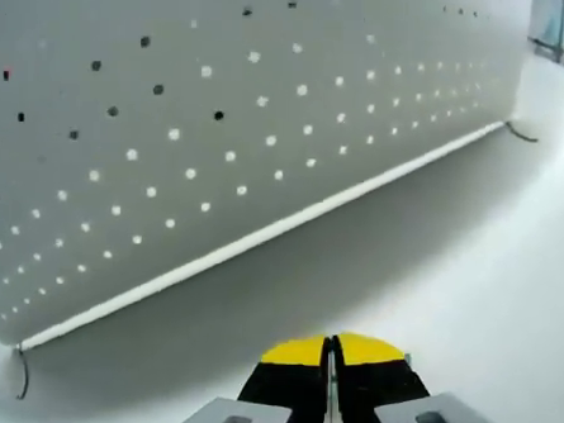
Input: Distance of the white tabletop located at (526, 280) from the lens? Round it. Answer in a sentence.
Output: It's about 5 inches away.
Input: Which has the larger distance to the camera, the pegboard located at (235, 63) or the surface at (162, 185)? Answer in a sentence.
Output: That's the surface at (162, 185).
Input: Can you tell how far the surface at (257, 46) is from the camera? Round it. Answer in a sentence.
Output: The surface at (257, 46) sits about 5 inches away.
Input: The surface at (527, 302) is how far from the camera? Round it. Tell me briefly.
Output: Estimated at 5 inches.
